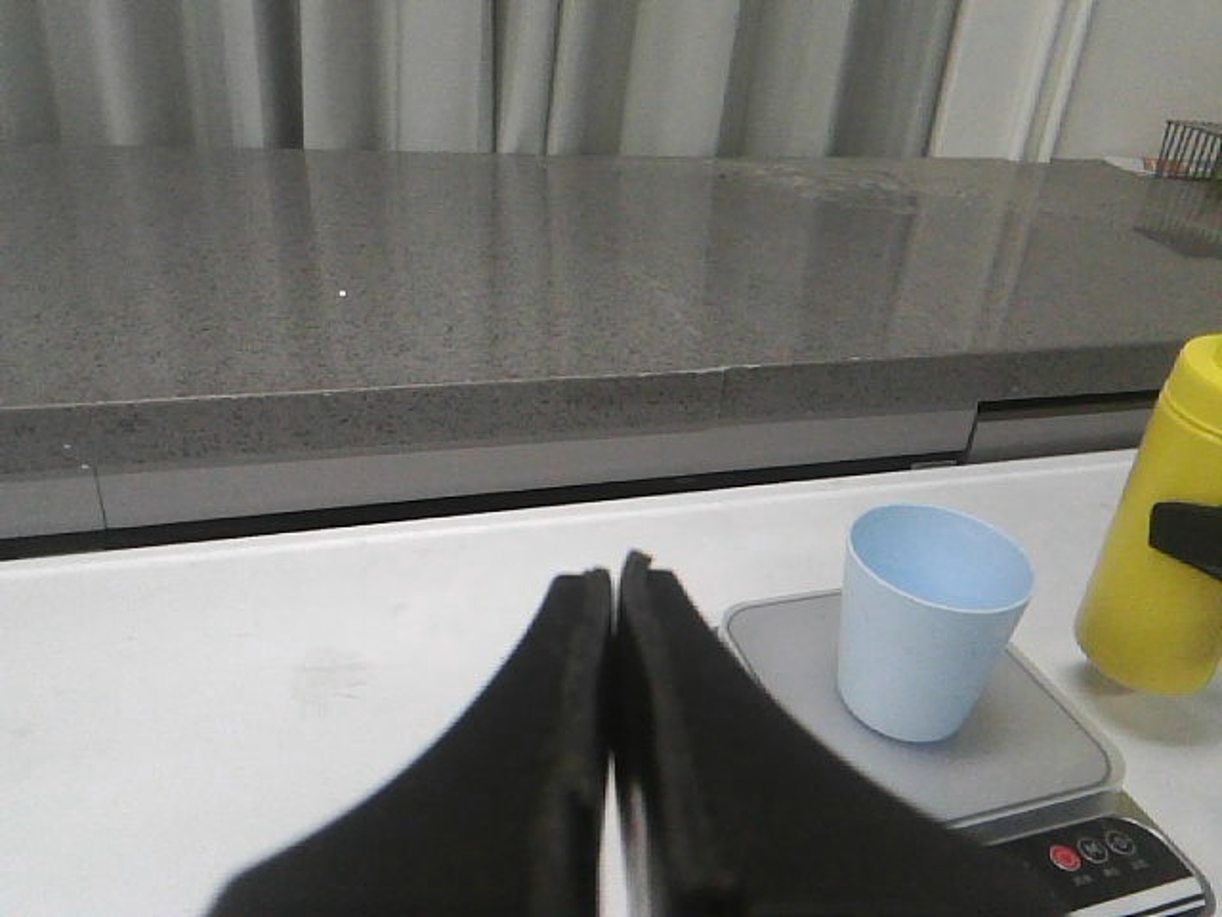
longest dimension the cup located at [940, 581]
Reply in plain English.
It measures roughly 9.8 cm.
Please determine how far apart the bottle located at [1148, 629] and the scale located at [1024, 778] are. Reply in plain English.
Roughly 9.8 cm.
